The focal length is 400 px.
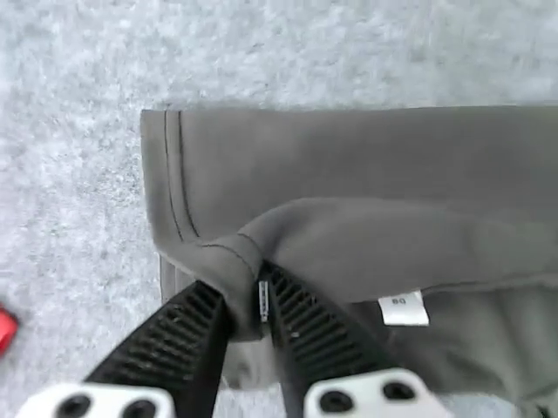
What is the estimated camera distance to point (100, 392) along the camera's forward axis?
0.073m

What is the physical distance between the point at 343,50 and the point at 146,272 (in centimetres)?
15.7

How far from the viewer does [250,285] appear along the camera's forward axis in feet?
0.400

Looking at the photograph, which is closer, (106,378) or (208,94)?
(106,378)

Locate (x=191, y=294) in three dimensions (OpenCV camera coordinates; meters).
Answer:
(-0.021, 0.025, 0.109)

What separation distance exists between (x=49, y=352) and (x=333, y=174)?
18.1cm

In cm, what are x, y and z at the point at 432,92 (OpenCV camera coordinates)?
(8.3, -5.7, 20.3)

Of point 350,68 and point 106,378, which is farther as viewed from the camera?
point 350,68

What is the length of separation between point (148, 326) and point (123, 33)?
0.545ft

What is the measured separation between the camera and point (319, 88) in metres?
0.211

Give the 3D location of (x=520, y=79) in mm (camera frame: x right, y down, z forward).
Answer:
(128, -63, 202)

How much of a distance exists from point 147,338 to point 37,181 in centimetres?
15.8

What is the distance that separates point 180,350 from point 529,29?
221 mm

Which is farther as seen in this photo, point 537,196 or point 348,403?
point 537,196

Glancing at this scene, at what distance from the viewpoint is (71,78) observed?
8.06 inches

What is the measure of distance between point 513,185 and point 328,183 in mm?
88

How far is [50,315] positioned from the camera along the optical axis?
8.45 inches

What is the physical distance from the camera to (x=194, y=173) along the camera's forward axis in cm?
19.3

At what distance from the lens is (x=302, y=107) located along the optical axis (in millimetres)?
212

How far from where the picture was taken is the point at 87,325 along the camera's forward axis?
0.215 metres

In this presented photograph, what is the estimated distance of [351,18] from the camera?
8.18 inches
